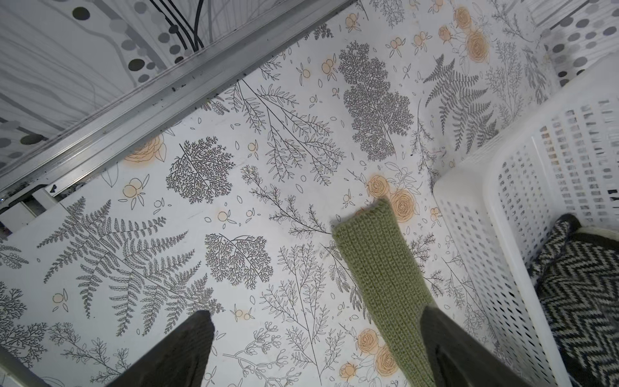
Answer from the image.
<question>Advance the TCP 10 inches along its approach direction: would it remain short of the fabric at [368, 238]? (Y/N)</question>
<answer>N</answer>
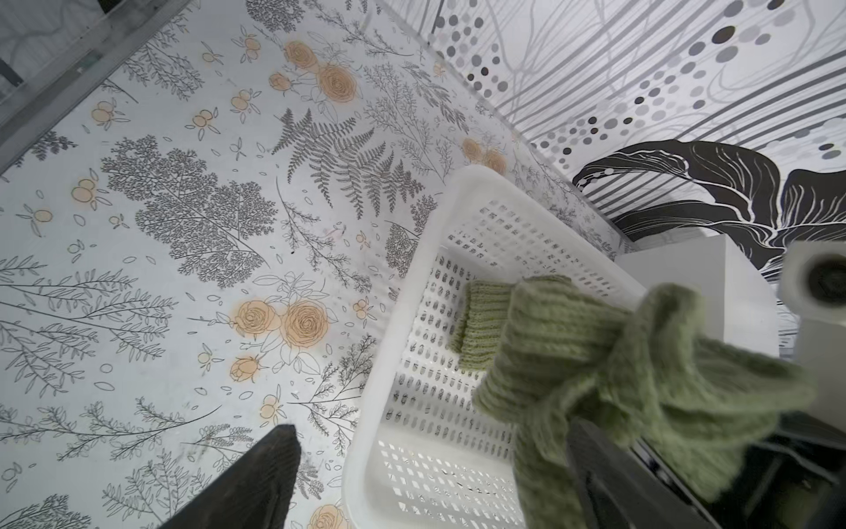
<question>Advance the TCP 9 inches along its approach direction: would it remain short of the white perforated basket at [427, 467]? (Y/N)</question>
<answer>N</answer>
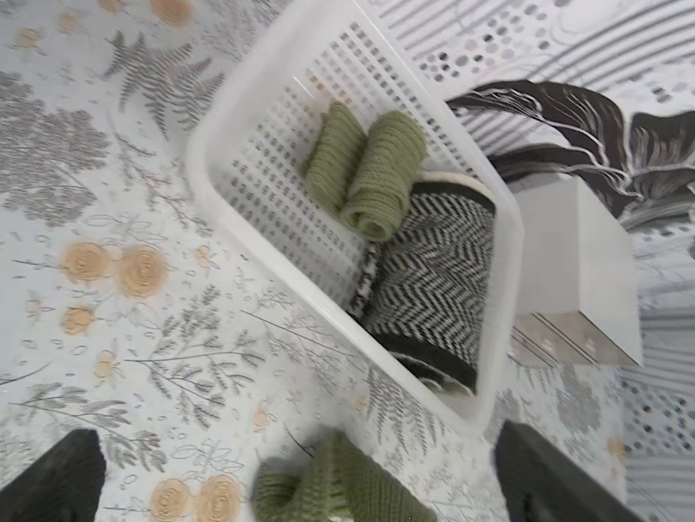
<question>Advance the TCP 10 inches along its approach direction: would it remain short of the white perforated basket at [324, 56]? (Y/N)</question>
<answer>Y</answer>
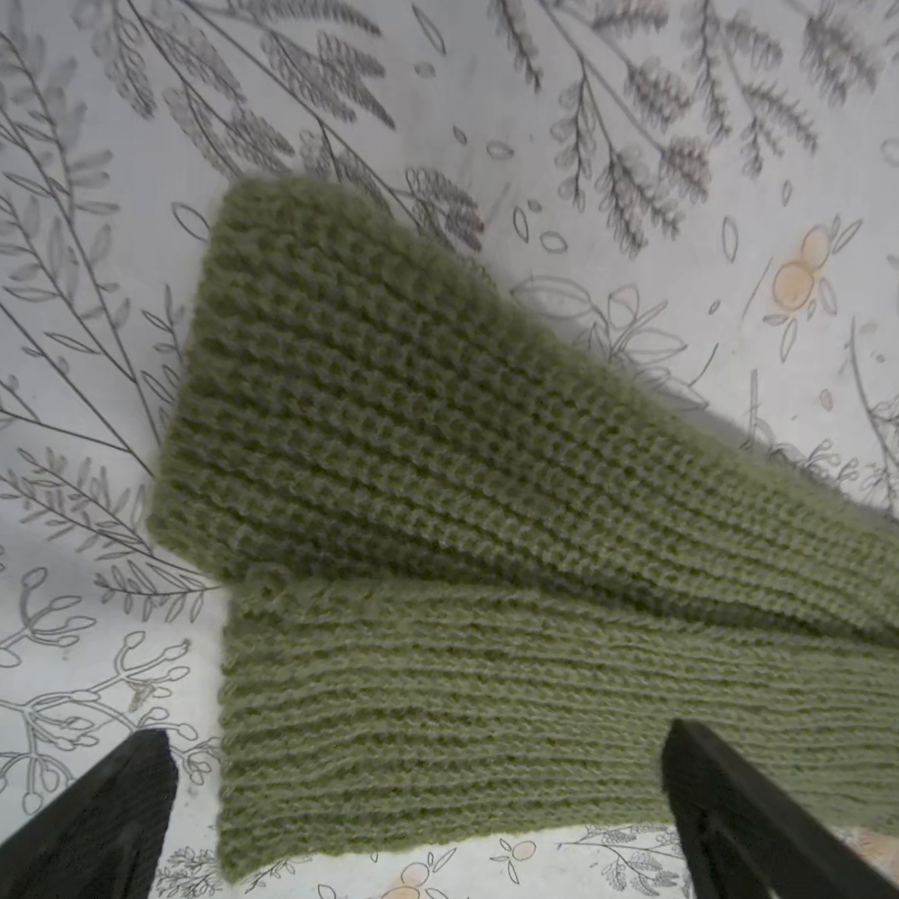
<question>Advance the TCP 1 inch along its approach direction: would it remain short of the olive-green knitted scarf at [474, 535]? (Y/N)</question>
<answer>Y</answer>
